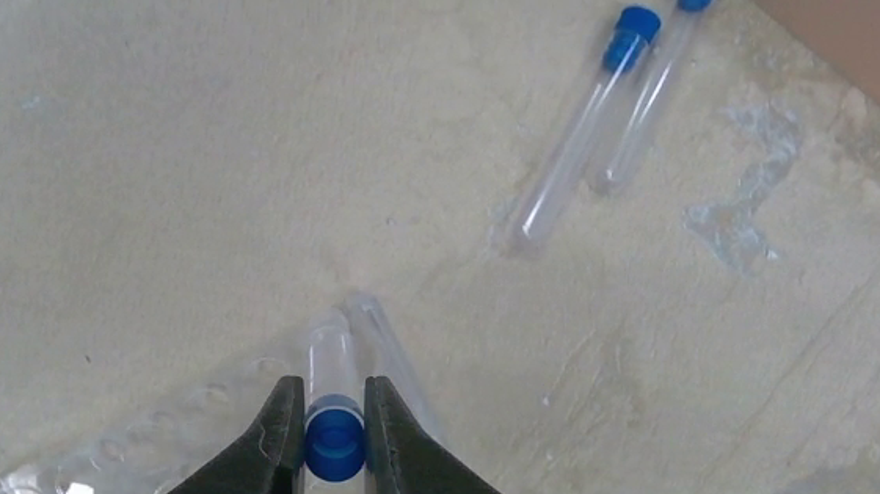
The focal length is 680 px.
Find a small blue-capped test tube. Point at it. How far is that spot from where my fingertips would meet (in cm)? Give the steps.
Where the fingertips would meet: pixel (336, 391), depth ≈ 15.0 cm
Small blue-capped test tube: pixel (637, 24), depth ≈ 21.3 cm
Forward = object depth − fingertip depth = 21.3 − 15.0 = 6.3 cm
Right of the fingertips ≈ 9.4 cm
Down from the fingertips ≈ -10.9 cm
Total distance = √(forward² + right² + down²) = √(6.3² + 9.4² + (-10.9)²) = 15.7 cm
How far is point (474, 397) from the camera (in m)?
0.23
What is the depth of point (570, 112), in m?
0.22
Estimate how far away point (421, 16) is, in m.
0.22
